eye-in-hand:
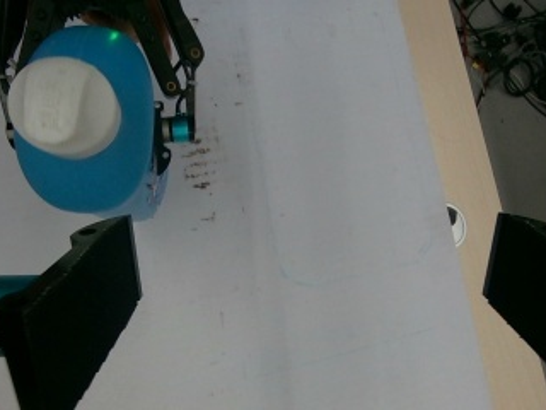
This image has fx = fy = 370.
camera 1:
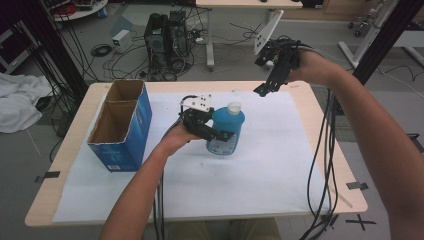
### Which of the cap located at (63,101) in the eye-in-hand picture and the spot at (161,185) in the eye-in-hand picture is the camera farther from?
the spot at (161,185) in the eye-in-hand picture

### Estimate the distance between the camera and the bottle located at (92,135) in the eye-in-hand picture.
12.9 cm

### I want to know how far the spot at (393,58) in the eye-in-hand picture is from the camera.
43.7 cm

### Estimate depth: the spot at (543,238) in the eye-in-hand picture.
7.7 cm

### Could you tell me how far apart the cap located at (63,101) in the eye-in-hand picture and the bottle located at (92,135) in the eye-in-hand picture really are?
1.5 cm

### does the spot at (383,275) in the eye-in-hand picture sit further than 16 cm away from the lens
yes

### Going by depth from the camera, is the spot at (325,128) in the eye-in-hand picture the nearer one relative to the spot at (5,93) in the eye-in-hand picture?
no

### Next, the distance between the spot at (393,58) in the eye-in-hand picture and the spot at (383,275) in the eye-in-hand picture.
25.2 cm

